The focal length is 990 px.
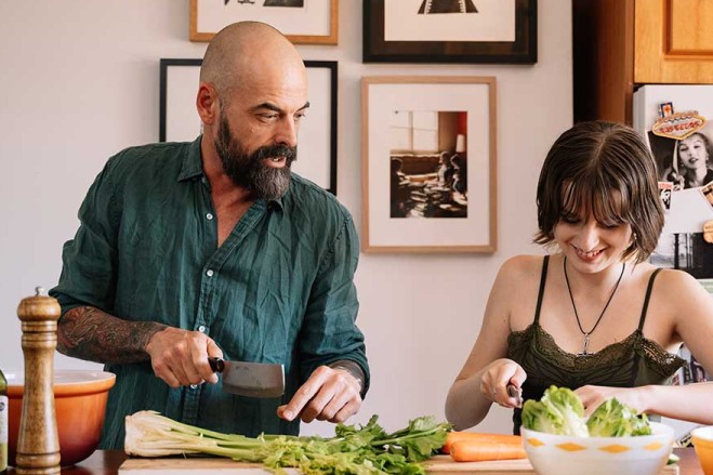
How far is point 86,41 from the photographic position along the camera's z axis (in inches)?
131

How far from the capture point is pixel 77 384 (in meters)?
1.61

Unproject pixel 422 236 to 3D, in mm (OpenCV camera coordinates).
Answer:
(222, -4, 3314)

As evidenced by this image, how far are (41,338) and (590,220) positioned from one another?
113cm

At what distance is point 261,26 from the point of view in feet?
7.37

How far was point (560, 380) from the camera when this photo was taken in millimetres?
2087

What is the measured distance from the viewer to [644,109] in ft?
9.98

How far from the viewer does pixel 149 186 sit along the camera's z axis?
227 cm

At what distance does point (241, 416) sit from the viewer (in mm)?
2152

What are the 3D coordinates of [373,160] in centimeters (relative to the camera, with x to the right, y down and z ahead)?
(6, -26, 331)

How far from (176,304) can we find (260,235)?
24 cm

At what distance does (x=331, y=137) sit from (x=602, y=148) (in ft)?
4.56

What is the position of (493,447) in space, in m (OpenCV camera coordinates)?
(0.23, 0.35, 1.63)

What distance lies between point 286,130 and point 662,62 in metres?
1.50

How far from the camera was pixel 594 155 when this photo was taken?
2052 mm

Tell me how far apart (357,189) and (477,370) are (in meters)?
1.27

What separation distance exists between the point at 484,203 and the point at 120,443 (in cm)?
159

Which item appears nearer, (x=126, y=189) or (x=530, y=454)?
(x=530, y=454)

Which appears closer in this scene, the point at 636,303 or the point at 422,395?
the point at 636,303

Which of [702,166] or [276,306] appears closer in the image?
[276,306]

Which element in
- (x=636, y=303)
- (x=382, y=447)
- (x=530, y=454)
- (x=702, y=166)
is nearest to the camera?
(x=530, y=454)

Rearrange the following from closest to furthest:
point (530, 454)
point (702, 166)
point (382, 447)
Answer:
point (530, 454) < point (382, 447) < point (702, 166)

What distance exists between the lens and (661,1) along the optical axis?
3.12 metres
